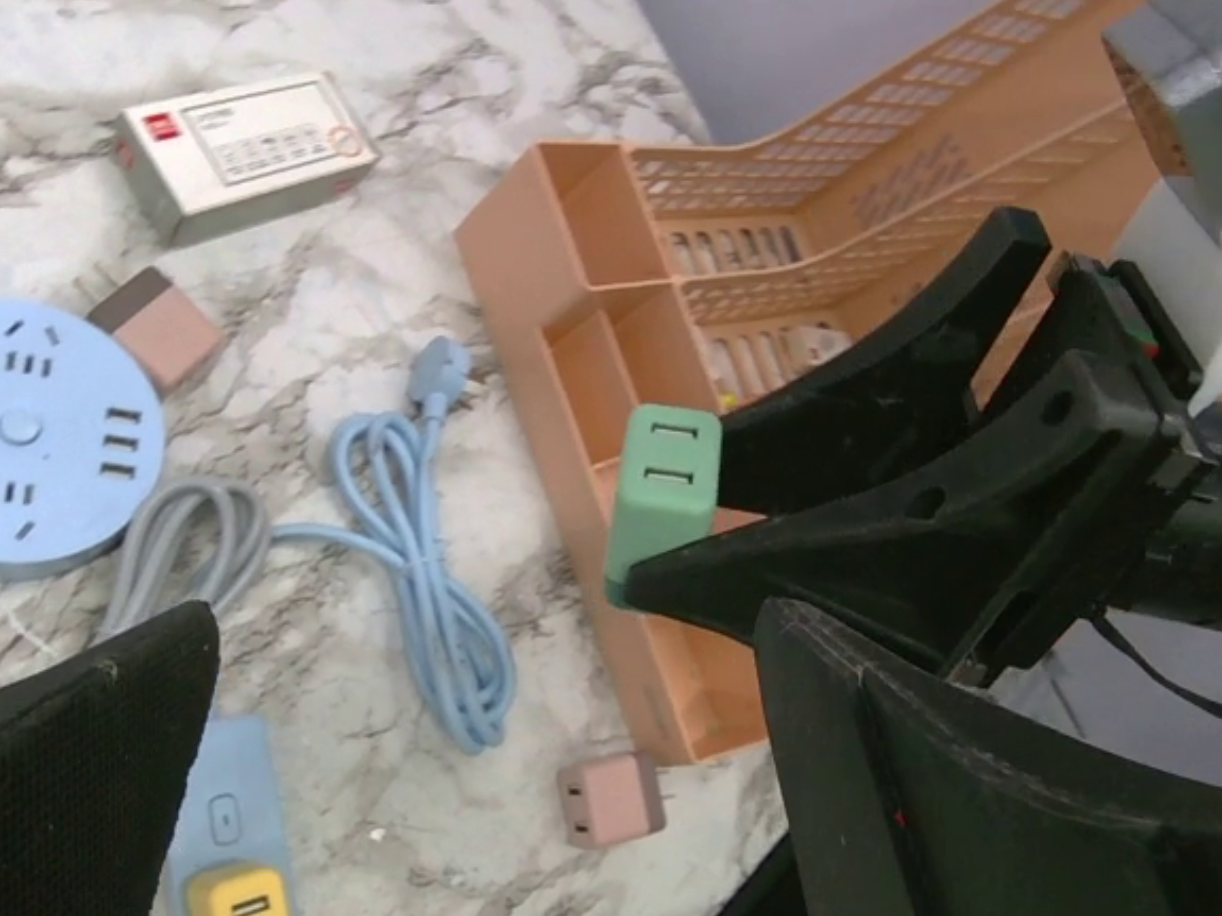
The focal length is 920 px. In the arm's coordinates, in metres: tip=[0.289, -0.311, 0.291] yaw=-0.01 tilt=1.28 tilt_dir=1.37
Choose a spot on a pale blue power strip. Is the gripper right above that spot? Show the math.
Pale blue power strip: at (232, 821)
Going straight down, the gripper lands at: (140, 755)
Gap right in the image ≈ 0.032 m
Gap up in the image ≈ -0.026 m
Image right, in the arm's axes = (cos(yaw), sin(yaw)) = (cos(-0.01), sin(-0.01)) = (1.000, -0.010)
Image up, in the arm's axes = (-sin(yaw), cos(yaw)) = (0.010, 1.000)
Move = gap right * image right + gap up * image up = 0.032 * (1.000, -0.010) + (-0.026) * (0.010, 1.000) = (0.032, -0.026) m
Goal = tip + move = (0.289, -0.311) + (0.032, -0.026) = (0.321, -0.337) m
Length of the move = sqrt(0.032^2 + (-0.026)^2) = 0.041 m
Lined up (within 0.02 m)? 0.041 >= 0.02, so no
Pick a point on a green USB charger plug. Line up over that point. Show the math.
Green USB charger plug: at (664, 515)
Going straight down, the gripper lands at: (140, 755)
Gap right in the image ≈ 0.075 m
Gap up in the image ≈ 0.044 m
Image right, in the arm's axes = (cos(yaw), sin(yaw)) = (cos(-0.01), sin(-0.01)) = (1.000, -0.010)
Image up, in the arm's axes = (-sin(yaw), cos(yaw)) = (0.010, 1.000)
Move = gap right * image right + gap up * image up = 0.075 * (1.000, -0.010) + 0.044 * (0.010, 1.000) = (0.075, 0.043) m
Goal = tip + move = (0.289, -0.311) + (0.075, 0.043) = (0.364, -0.268) m
Length of the move = sqrt(0.075^2 + 0.043^2) = 0.086 m
Lined up before moving (within 0.02 m)? 0.086 >= 0.02, so no
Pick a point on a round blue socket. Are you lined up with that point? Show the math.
Round blue socket: at (7, 423)
Going straight down, the gripper lands at: (140, 755)
Gap right in the image ≈ -0.070 m
Gap up in the image ≈ 0.117 m
Image right, in the arm's axes = (cos(yaw), sin(yaw)) = (cos(-0.01), sin(-0.01)) = (1.000, -0.010)
Image up, in the arm's axes = (-sin(yaw), cos(yaw)) = (0.010, 1.000)
Move = gap right * image right + gap up * image up = -0.070 * (1.000, -0.010) + 0.117 * (0.010, 1.000) = (-0.069, 0.118) m
Goal = tip + move = (0.289, -0.311) + (-0.069, 0.118) = (0.220, -0.193) m
Length of the move = sqrt((-0.069)^2 + 0.118^2) = 0.137 m
Lined up (within 0.02 m)? 0.137 >= 0.02, so no
